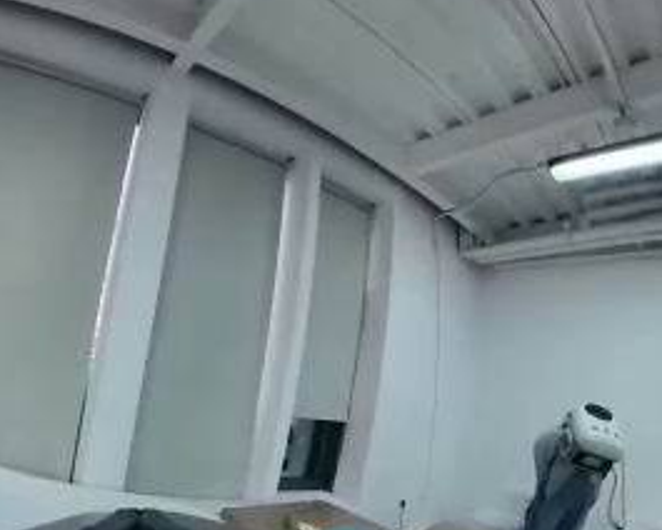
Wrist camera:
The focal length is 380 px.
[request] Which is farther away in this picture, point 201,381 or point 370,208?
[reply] Point 370,208 is the farther one.
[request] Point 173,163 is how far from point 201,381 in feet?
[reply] They're about 3.6 feet apart.
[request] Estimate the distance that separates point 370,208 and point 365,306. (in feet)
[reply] The distance is about 2.4 feet.
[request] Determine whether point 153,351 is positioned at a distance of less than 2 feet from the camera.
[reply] no
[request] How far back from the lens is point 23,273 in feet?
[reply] 3.9 feet.
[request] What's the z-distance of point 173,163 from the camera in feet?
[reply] Maybe 5.6 feet.
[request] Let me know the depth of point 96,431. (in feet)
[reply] Around 4.1 feet.
